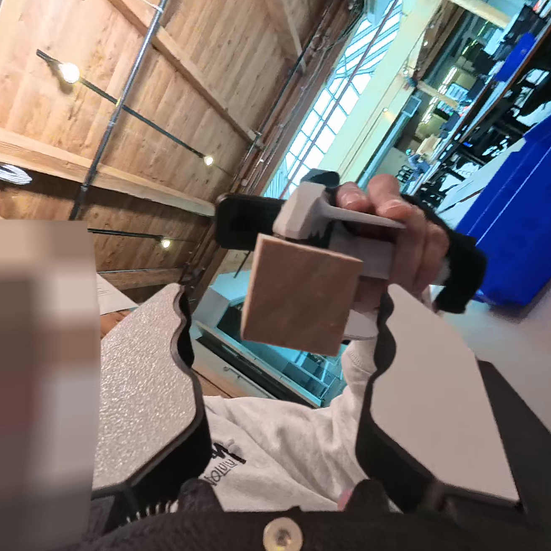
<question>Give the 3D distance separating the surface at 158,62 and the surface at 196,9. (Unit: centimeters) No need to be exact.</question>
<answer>61 centimeters</answer>
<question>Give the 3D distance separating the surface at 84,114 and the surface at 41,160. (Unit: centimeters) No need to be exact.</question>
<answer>66 centimeters</answer>
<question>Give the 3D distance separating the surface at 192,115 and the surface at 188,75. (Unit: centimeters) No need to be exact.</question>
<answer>53 centimeters</answer>
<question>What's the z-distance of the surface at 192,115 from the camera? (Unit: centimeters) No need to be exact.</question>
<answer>407 centimeters</answer>
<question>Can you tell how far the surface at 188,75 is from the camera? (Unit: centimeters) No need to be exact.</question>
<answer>357 centimeters</answer>
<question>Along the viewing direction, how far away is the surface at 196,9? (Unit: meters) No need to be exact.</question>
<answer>3.34 meters</answer>
